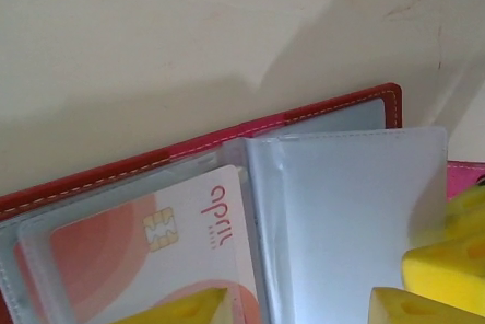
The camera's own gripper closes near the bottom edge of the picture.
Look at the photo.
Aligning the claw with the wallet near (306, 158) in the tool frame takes 0.2 centimetres right and 1.2 centimetres up.
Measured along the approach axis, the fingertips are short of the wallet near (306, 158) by 5.0 centimetres.
